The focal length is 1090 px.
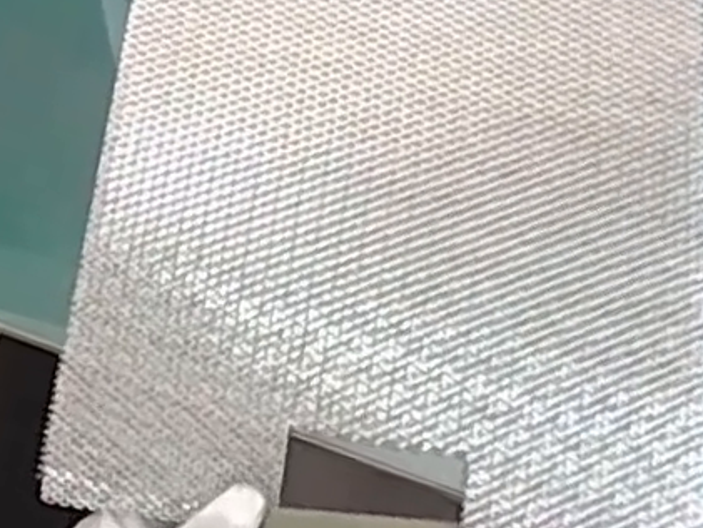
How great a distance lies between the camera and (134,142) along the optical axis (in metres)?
0.476

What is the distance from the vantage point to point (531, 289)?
19.37 inches

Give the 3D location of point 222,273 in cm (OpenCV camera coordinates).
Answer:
(-5.6, 0.4, 47.2)

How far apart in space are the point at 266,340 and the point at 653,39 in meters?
0.233

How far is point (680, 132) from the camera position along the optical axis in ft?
1.690

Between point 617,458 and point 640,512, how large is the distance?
0.023 m

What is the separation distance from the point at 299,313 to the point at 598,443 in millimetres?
137

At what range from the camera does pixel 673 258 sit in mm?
500

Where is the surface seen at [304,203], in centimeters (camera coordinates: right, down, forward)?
(-2.1, -2.7, 48.3)

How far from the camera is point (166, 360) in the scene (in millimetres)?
463

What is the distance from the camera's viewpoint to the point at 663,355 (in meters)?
0.489

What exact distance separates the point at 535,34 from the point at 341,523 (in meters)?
0.243

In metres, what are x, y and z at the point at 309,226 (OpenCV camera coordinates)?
(-0.019, -0.017, 0.482)

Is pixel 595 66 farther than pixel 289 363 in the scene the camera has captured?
Yes

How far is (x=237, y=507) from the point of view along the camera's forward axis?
0.447 metres

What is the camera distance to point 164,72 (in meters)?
0.488

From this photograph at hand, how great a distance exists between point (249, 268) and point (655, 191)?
188 millimetres

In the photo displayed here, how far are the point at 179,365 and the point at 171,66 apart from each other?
0.136 meters

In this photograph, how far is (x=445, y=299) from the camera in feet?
1.589

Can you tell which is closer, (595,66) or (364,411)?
(364,411)

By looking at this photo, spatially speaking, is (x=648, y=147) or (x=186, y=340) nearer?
(x=186, y=340)
